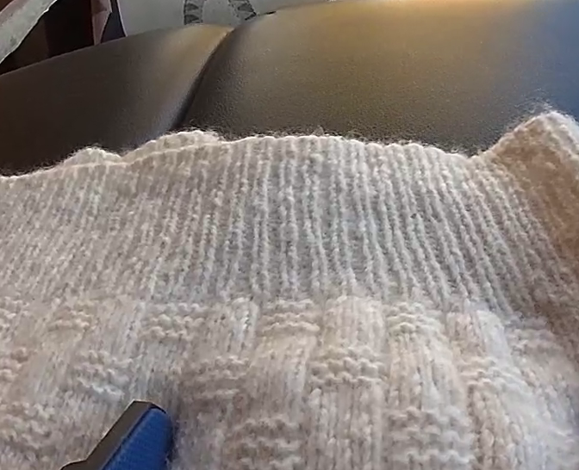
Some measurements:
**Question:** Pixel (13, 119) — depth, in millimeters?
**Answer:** about 345 millimeters

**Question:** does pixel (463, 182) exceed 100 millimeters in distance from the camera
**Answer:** yes

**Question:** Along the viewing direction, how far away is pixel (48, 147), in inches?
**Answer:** about 11.8 inches

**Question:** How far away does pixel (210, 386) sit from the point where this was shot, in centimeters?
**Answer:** about 12.2 centimeters

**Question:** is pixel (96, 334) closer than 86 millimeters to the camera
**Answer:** no

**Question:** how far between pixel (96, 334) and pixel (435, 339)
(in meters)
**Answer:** about 0.093 meters

